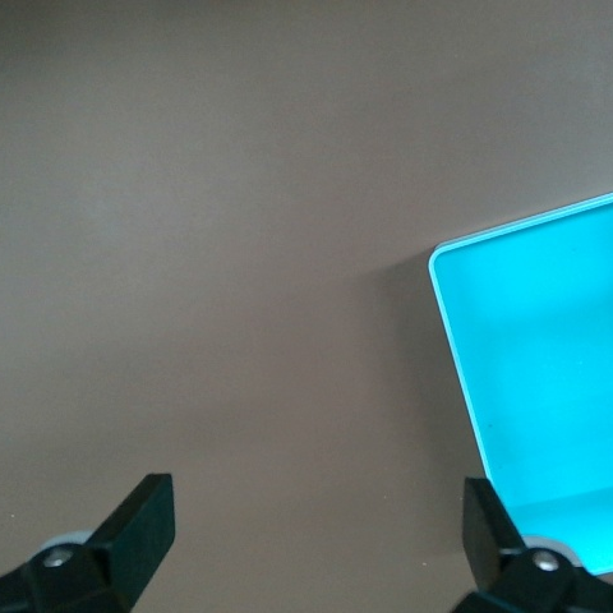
> Horizontal alignment with the turquoise bin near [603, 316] requires moving which way, left or right?
right
> how far forward along the gripper's axis is the turquoise bin relative to the finger tips
In cm, please.
about 31.6 centimetres
> Point the gripper at the turquoise bin: going by the camera picture, up or down?
up
